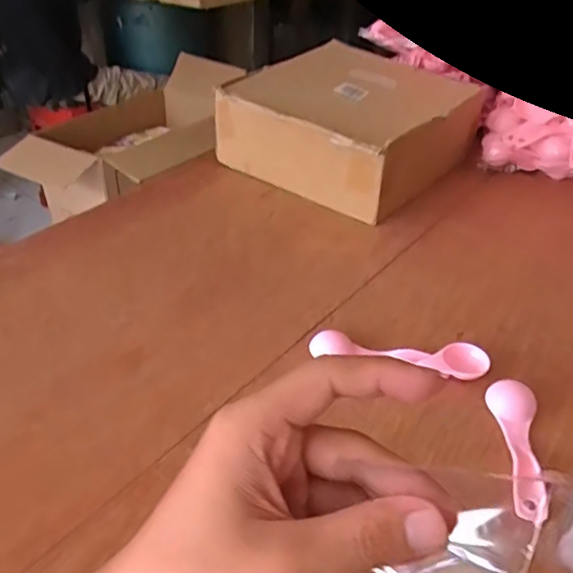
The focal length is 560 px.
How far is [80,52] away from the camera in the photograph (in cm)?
251.8

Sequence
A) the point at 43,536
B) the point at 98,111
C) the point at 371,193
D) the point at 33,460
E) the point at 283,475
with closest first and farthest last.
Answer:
the point at 283,475
the point at 43,536
the point at 33,460
the point at 371,193
the point at 98,111

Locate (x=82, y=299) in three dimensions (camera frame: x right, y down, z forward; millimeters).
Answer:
(-188, 12, 519)

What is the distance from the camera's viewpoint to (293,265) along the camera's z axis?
1.912 feet

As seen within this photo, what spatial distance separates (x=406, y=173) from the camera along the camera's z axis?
0.662 meters

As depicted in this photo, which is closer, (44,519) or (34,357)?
(44,519)

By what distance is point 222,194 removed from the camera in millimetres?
712

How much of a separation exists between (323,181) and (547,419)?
15.59 inches

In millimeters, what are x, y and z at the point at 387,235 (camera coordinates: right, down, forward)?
(113, -58, 634)

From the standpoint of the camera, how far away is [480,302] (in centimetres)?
54.0

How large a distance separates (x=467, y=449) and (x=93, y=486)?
255 millimetres

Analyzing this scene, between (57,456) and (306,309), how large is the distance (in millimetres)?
242

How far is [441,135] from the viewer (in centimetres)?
68.3

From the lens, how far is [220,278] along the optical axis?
1.846ft

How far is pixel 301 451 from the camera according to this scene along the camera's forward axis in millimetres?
210

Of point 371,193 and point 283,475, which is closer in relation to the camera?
point 283,475

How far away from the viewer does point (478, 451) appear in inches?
15.53

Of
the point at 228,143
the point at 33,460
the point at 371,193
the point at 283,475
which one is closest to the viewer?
the point at 283,475

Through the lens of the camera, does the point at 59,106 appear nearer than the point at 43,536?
No

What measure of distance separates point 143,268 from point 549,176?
555mm

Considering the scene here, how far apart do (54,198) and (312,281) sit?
5.570 feet

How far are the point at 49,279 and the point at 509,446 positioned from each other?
43.3cm

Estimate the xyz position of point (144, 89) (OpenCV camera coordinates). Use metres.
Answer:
(-0.660, -0.915, 2.609)
